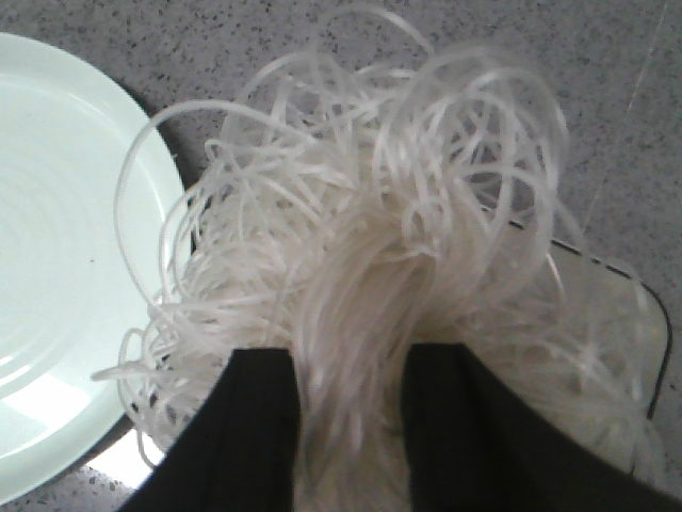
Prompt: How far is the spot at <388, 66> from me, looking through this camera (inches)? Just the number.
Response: 9.9

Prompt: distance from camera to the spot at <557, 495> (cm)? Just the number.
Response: 7.0

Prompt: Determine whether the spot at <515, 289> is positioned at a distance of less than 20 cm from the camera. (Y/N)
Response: Y

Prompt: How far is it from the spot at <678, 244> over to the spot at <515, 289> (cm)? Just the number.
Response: 13.8

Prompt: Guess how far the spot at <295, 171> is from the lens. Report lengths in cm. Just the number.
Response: 15.0

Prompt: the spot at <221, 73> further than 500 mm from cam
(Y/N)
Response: N

